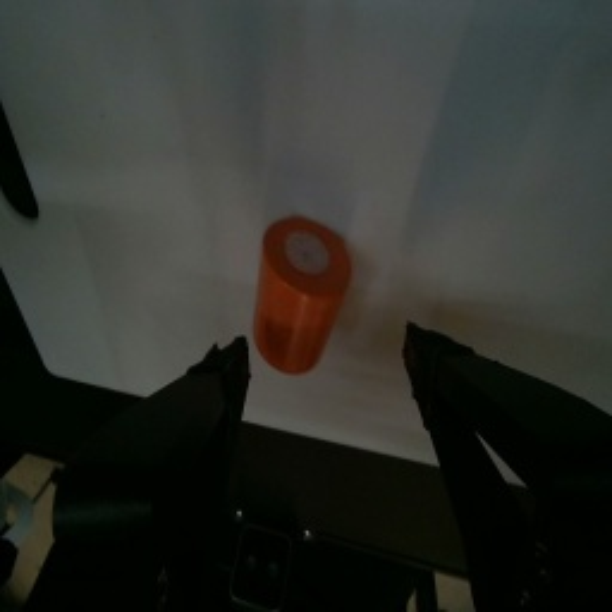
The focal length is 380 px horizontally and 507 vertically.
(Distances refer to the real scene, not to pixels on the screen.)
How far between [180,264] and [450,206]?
13.5cm

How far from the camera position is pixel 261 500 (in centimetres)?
30.6

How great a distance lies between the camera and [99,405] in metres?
0.291

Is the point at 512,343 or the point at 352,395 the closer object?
the point at 512,343

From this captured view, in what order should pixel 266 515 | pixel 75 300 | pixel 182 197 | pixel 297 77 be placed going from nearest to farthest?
1. pixel 297 77
2. pixel 182 197
3. pixel 75 300
4. pixel 266 515

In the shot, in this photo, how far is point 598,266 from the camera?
14.3 centimetres

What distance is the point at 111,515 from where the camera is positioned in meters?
0.070

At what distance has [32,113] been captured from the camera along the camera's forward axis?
0.178m

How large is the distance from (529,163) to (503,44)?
0.034 m

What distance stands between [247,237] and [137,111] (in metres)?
0.063

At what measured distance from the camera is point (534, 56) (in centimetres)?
11.9

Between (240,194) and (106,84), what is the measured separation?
6.7 cm

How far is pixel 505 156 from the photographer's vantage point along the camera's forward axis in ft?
0.445

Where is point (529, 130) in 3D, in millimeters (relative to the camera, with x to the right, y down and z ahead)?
(78, -46, 130)

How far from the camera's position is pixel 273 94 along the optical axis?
0.480 ft

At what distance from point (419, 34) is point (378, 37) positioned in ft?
0.044

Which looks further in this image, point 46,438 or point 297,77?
point 46,438

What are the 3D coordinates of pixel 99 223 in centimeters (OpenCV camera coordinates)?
(-11.1, -3.4, 20.1)

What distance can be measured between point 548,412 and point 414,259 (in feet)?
0.293

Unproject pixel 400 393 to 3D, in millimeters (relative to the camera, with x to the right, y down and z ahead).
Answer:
(52, 35, 205)

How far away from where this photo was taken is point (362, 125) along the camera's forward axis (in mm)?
144

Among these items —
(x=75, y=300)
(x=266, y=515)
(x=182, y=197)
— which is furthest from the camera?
(x=266, y=515)

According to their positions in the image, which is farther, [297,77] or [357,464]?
[357,464]
